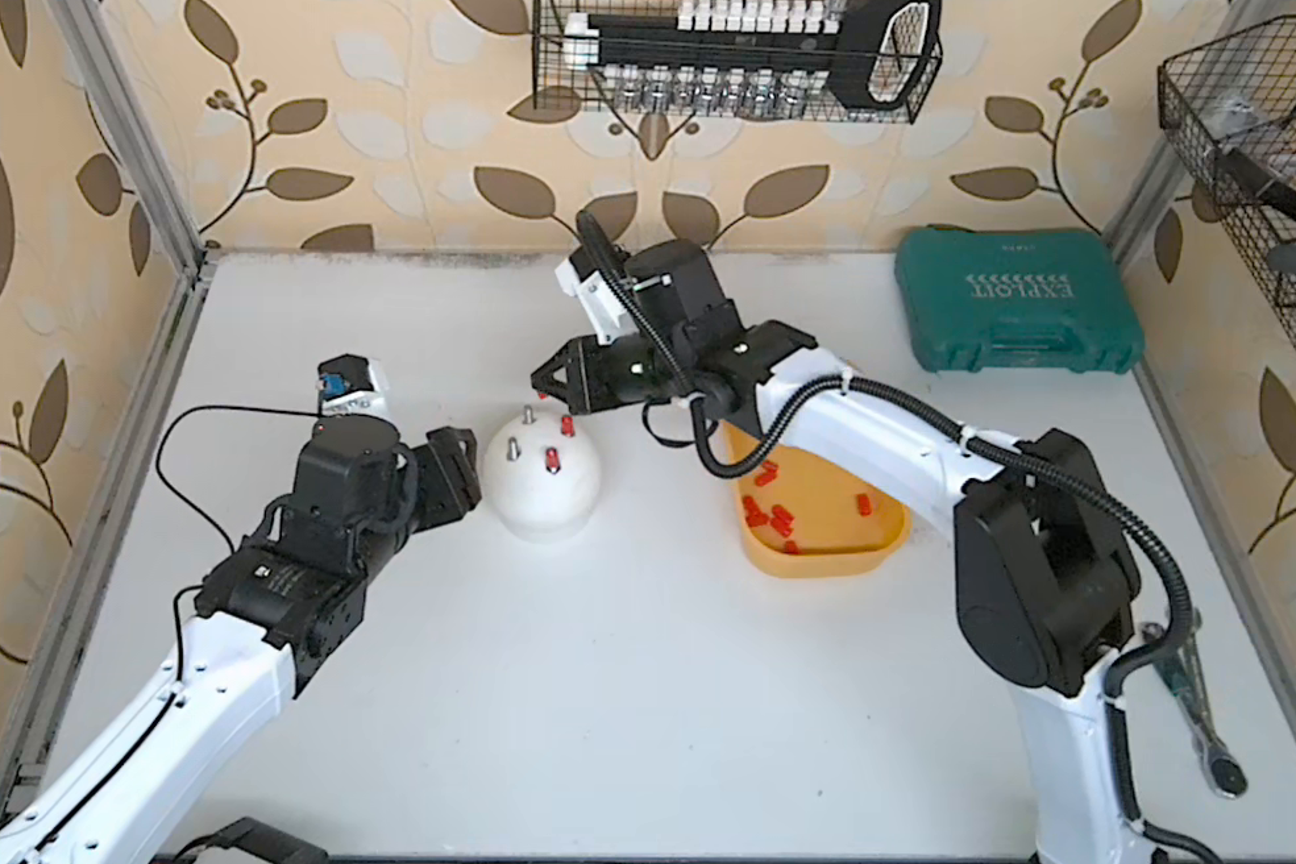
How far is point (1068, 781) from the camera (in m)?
0.60
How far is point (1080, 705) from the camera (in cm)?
57.0
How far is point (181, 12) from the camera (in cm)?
101.4
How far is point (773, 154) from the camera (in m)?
1.15
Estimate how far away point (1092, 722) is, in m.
0.58
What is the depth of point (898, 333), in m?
1.15
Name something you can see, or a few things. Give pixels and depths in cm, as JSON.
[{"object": "socket set rail black", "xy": [875, 46], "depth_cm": 85.6}, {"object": "green plastic tool case", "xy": [977, 299], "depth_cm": 112.5}]
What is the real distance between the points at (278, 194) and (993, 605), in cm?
95.4
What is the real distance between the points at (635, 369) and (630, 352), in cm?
1.7
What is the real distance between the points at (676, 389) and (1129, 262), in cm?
80.4
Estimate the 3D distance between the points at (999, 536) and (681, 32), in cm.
51.0
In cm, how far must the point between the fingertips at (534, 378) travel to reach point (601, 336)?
11.2
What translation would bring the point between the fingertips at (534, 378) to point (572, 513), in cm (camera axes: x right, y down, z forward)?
3.6, 12.8, 1.2
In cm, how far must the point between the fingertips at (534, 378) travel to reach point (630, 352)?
13.6
